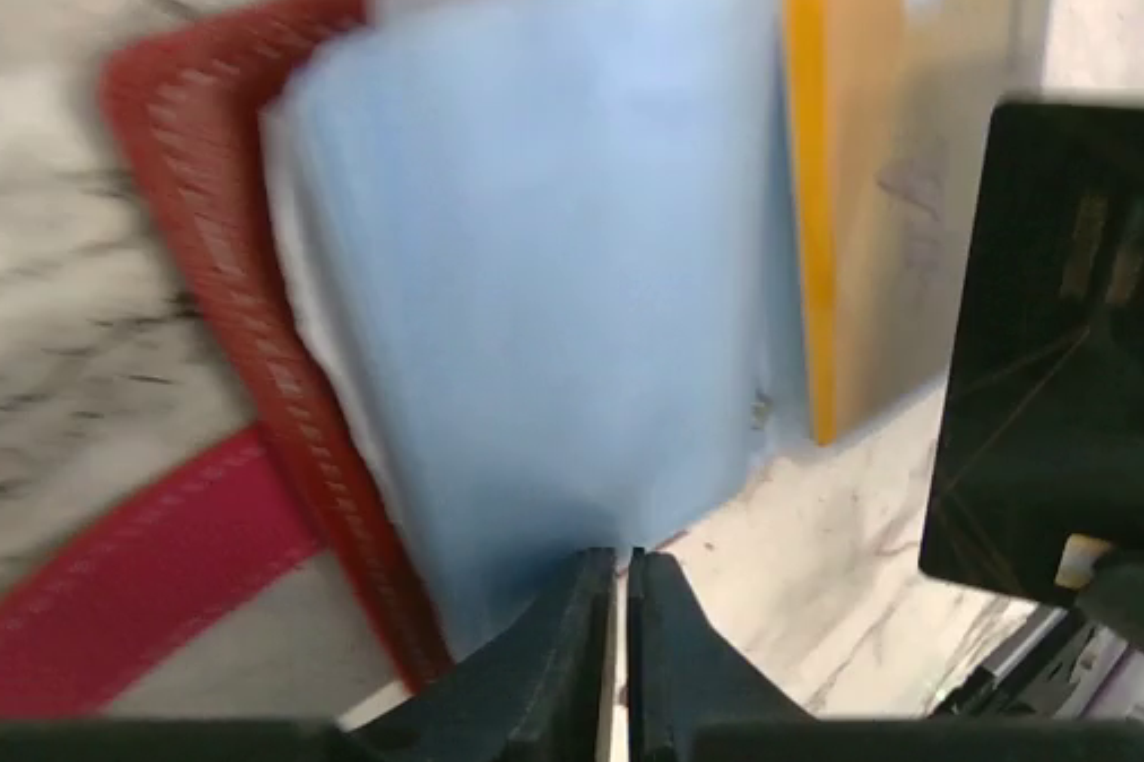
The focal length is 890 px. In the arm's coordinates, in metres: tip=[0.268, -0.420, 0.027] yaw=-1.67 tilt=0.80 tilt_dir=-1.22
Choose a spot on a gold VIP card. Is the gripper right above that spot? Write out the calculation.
Gold VIP card: at (919, 12)
Going straight down, the gripper lands at: (620, 568)
Error right in the picture ≈ 0.051 m
Error up in the picture ≈ 0.082 m
Picture right, in the arm's axes = (cos(yaw), sin(yaw)) = (cos(-1.67), sin(-1.67)) = (-0.099, -0.995)
Picture up, in the arm's axes = (-sin(yaw), cos(yaw)) = (0.995, -0.099)
Move = error right × picture right + error up × picture up = 0.051 × (-0.099, -0.995) + 0.082 × (0.995, -0.099) = (0.077, -0.059) m
Goal = tip + move = (0.268, -0.420) + (0.077, -0.059) = (0.345, -0.479) m
Length of the move = √(0.077² + (-0.059)²) = 0.097 m
Lined up (within 0.02 m)? 0.097 ≥ 0.02, so no
